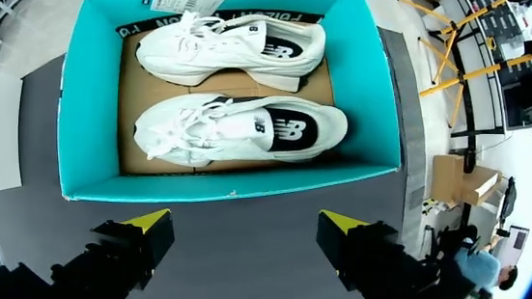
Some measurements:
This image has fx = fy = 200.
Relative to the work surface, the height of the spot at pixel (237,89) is 0.0 centimeters.
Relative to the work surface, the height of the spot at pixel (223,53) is 9.5 centimeters.
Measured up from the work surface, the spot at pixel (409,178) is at 0.0 centimeters.
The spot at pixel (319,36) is 12.3 centimeters above the work surface.
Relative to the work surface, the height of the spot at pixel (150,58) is 5.9 centimeters.
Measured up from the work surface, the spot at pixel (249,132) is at 9.1 centimeters.
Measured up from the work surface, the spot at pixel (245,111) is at 8.6 centimeters.
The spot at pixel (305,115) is 5.8 centimeters above the work surface.
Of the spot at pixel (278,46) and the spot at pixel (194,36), the spot at pixel (278,46) is lower.
